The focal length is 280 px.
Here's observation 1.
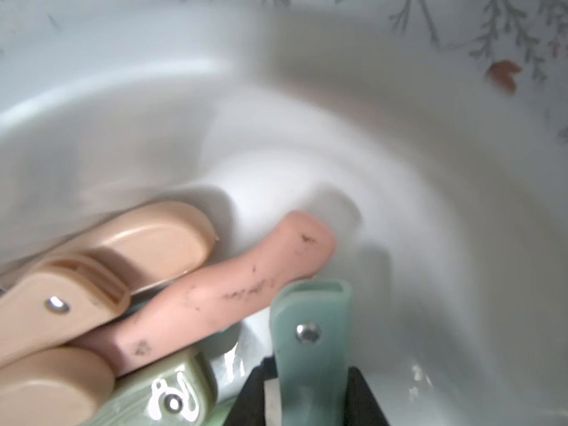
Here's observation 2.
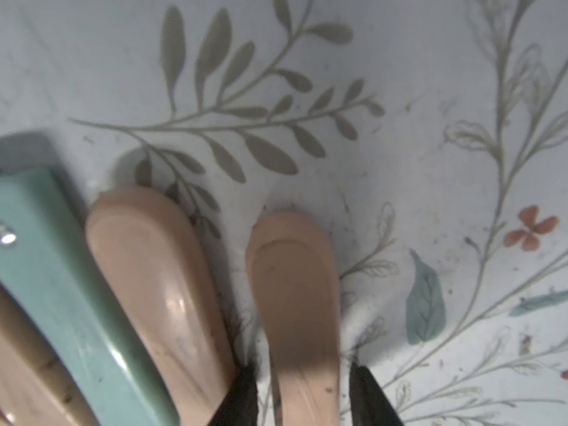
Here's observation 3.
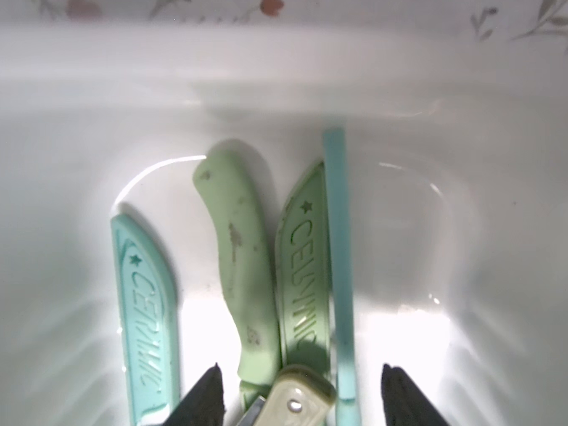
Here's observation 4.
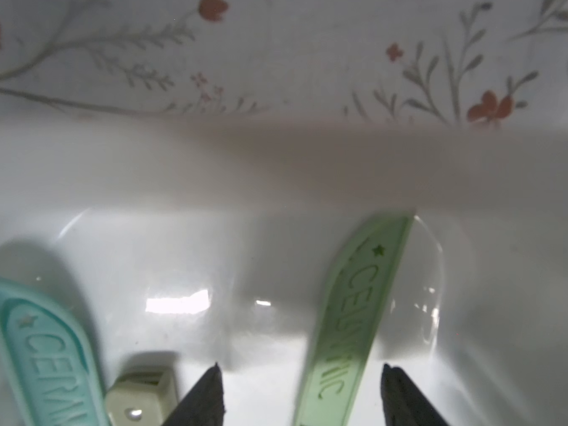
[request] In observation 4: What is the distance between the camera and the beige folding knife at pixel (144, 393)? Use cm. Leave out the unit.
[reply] 9.5
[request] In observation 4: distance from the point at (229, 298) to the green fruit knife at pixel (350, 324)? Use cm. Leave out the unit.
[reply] 4.0
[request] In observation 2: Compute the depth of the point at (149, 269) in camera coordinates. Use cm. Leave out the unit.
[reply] 6.9
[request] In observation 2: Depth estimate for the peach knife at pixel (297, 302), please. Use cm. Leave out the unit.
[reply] 7.1
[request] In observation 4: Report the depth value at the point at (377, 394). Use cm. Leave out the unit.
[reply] 10.0
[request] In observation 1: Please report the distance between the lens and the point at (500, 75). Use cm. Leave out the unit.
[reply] 8.0
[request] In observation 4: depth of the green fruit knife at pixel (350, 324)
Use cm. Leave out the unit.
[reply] 9.1
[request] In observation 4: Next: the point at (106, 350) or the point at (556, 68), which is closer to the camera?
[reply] point at (556, 68)
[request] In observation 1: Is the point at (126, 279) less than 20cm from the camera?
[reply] Yes.
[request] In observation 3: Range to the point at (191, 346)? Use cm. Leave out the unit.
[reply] 11.7
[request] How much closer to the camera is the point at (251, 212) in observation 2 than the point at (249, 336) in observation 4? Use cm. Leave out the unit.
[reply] 2.1
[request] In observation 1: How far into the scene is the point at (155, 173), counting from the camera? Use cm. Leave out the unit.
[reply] 9.5
